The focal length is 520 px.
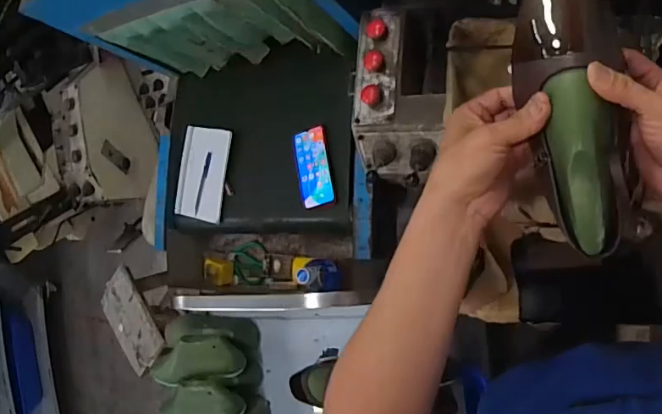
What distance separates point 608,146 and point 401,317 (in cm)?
23.5

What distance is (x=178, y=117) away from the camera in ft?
4.215

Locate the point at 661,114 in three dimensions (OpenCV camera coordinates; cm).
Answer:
(26.5, -7.8, 35.7)

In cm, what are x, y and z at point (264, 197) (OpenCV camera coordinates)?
(-14.9, -2.0, 115.3)

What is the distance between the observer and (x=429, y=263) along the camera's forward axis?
444 mm

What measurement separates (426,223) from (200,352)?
2.163 ft

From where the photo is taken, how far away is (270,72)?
1.138m

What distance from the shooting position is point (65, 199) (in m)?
1.464

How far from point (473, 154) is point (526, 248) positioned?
171mm

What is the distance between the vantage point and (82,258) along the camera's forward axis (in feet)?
8.076

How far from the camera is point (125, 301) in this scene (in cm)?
174.4

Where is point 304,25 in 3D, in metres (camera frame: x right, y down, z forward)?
(-0.065, -0.321, 0.912)

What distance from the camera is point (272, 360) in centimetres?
101.6

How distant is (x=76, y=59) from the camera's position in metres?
1.545

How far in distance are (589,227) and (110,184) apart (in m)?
1.377

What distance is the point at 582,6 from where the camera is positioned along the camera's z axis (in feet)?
1.347
